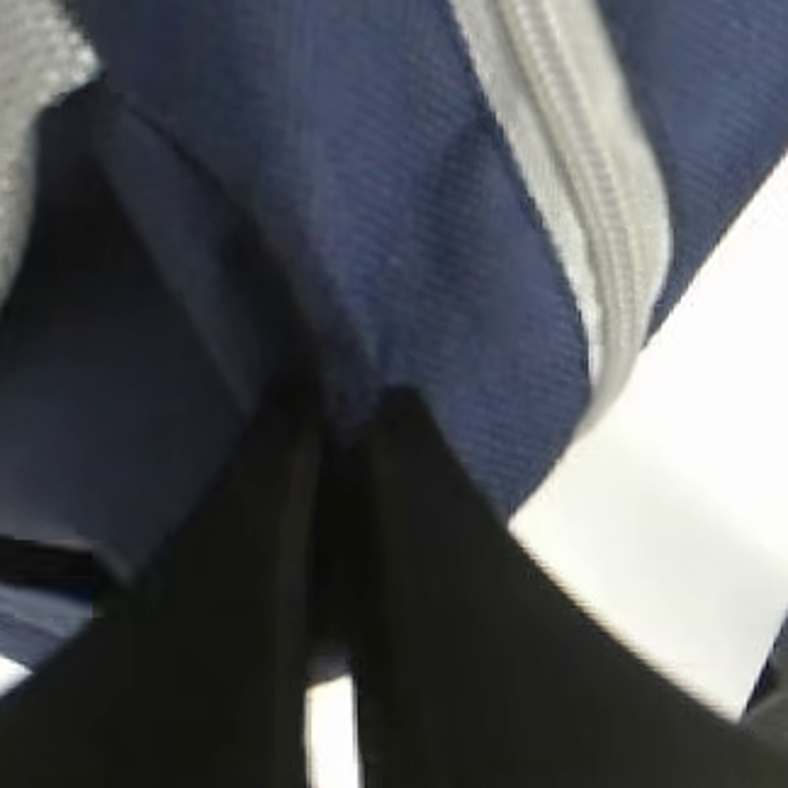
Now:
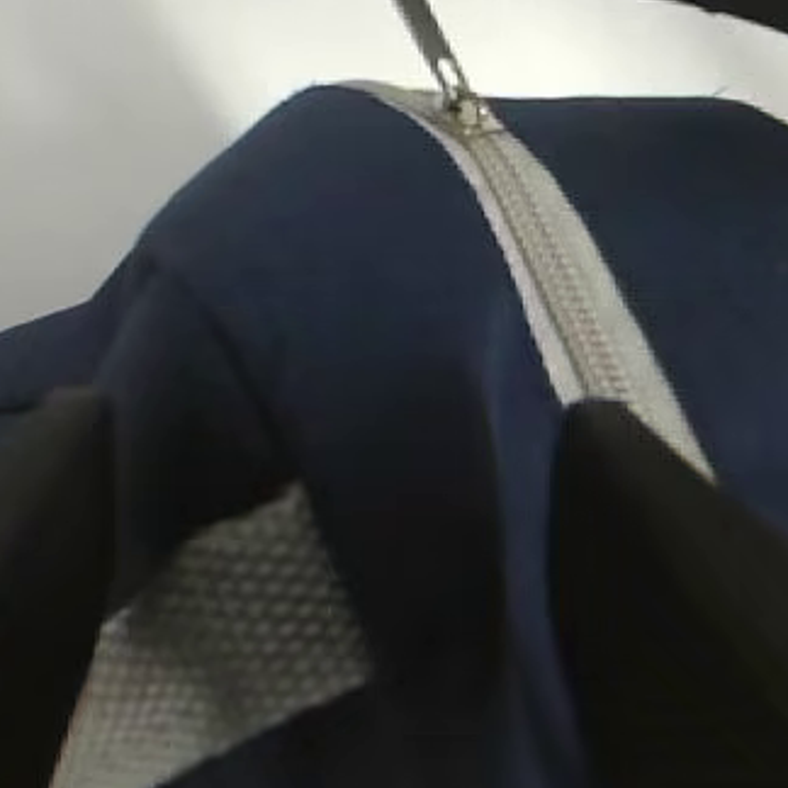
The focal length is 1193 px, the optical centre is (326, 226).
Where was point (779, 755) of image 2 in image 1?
on the gripper
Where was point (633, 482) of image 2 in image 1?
on the gripper
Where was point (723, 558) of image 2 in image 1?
on the gripper
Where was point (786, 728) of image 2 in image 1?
on the gripper
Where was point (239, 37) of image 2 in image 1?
out of view
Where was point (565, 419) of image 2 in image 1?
on the gripper
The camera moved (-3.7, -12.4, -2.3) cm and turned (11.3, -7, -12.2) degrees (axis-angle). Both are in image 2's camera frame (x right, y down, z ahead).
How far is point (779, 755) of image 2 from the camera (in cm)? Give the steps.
In image 1: it moves with the camera, so can't triangulate
Estimated depth ≈ 6.9 cm
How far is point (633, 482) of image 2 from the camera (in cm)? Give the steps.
In image 1: it moves with the camera, so can't triangulate
Estimated depth ≈ 9.9 cm
